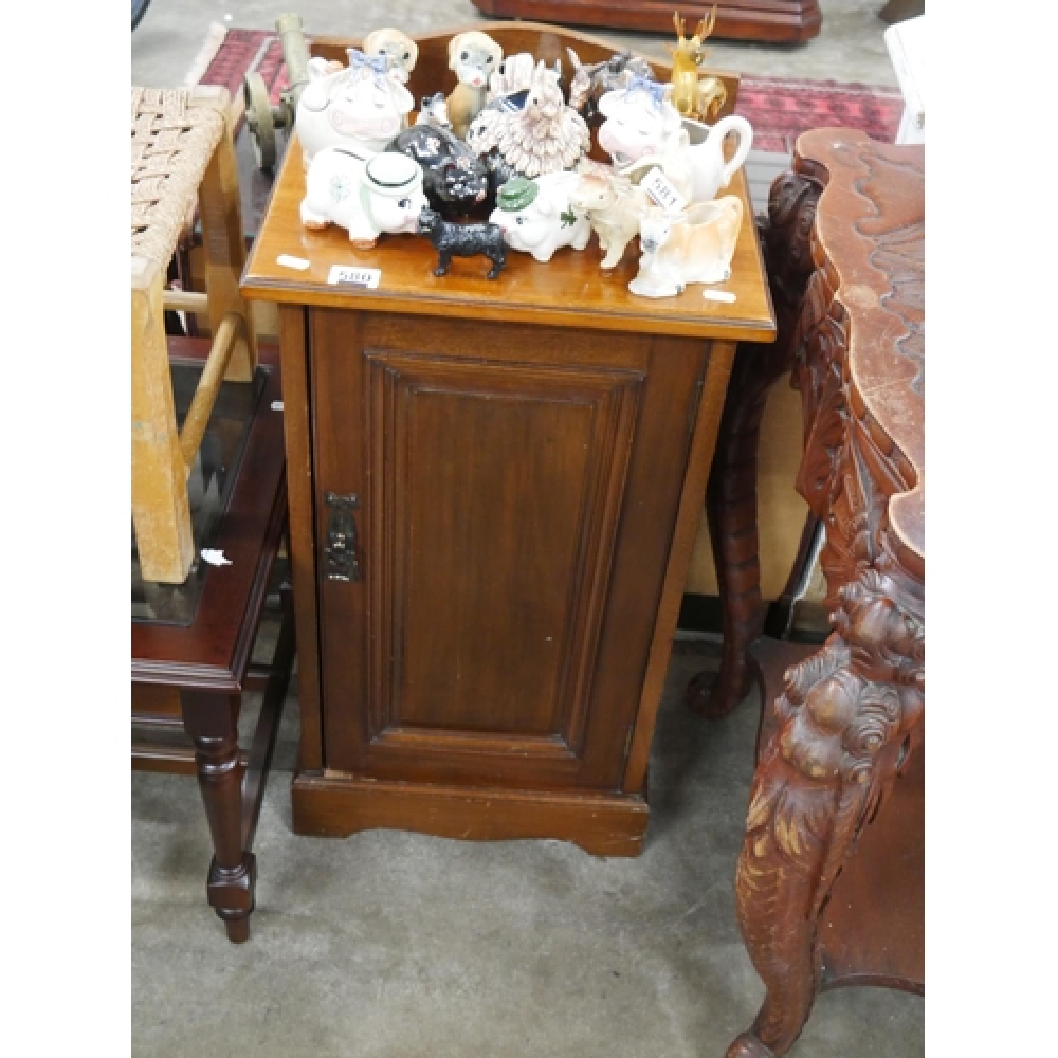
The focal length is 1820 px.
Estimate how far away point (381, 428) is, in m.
1.736
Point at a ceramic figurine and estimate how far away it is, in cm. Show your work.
Pixel: (669, 140)
Edge pixels: (599, 108), (739, 168)
Apparent size = sqrt((739 - 599)**2 + (168 - 108)**2) = 152 px
Physical size ~ 14.0 cm
Depth = focal length * physical size / apparent size = 1820 * 14.0 / 152 = 167.6 cm
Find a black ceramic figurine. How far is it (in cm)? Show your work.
Pixel: (447, 170)
Edge pixels: (409, 130), (485, 212)
Apparent size = sqrt((485 - 409)**2 + (212 - 130)**2) = 112 px
Physical size ~ 10.1 cm
Depth = focal length * physical size / apparent size = 1820 * 10.1 / 112 = 164.1 cm
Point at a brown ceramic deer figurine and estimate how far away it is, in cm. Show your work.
Pixel: (688, 77)
Edge pixels: (678, 11), (699, 119)
Apparent size = sqrt((699 - 678)**2 + (119 - 11)**2) = 110 px
Physical size ~ 10.7 cm
Depth = focal length * physical size / apparent size = 1820 * 10.7 / 110 = 177.0 cm
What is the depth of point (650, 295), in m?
1.630
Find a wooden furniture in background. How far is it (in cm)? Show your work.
Pixel: (485, 513)
Edge pixels: (485, 836), (498, 30)
Apparent size = sqrt((498 - 485)**2 + (836 - 30)**2) = 806 px
Physical size ~ 80.4 cm
Depth = focal length * physical size / apparent size = 1820 * 80.4 / 806 = 181.5 cm
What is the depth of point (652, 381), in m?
1.691
